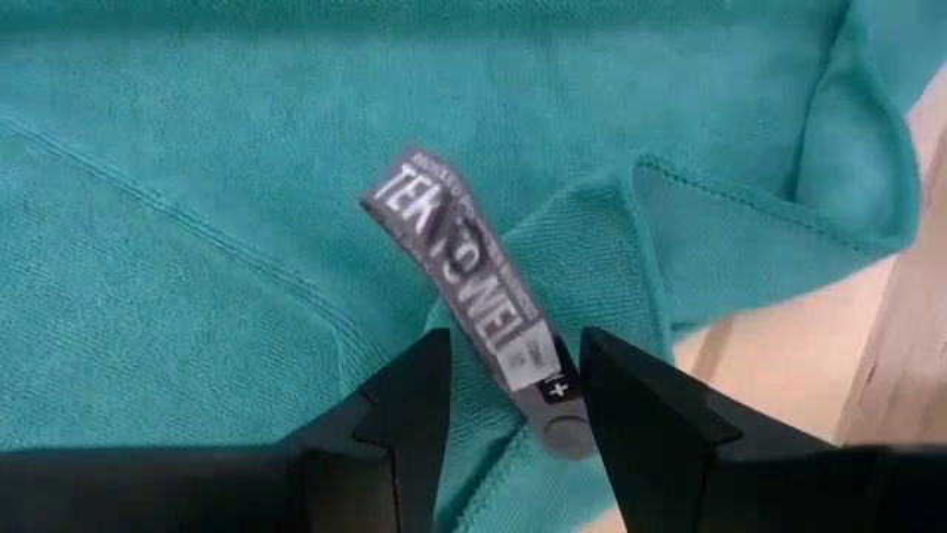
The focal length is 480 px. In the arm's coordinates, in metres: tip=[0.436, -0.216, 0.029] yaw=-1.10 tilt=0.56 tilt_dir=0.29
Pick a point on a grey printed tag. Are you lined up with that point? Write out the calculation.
Grey printed tag: at (459, 276)
Where the gripper would land: (521, 354)
Offset right in the image ≈ -0.015 m
Offset up in the image ≈ 0.017 m
Image right, in the arm's axes = (cos(yaw), sin(yaw)) = (cos(-1.10), sin(-1.10)) = (0.454, -0.891)
Image up, in the arm's axes = (-sin(yaw), cos(yaw)) = (0.891, 0.454)
Move = offset right × image right + offset up × image up = -0.015 × (0.454, -0.891) + 0.017 × (0.891, 0.454) = (0.008, 0.021) m
New position = tip + move = (0.436, -0.216) + (0.008, 0.021) = (0.444, -0.195) m
Length of the move = √(0.008² + 0.021²) = 0.022 m
Lined up (within 0.02 m)? 0.022 ≥ 0.02, so no
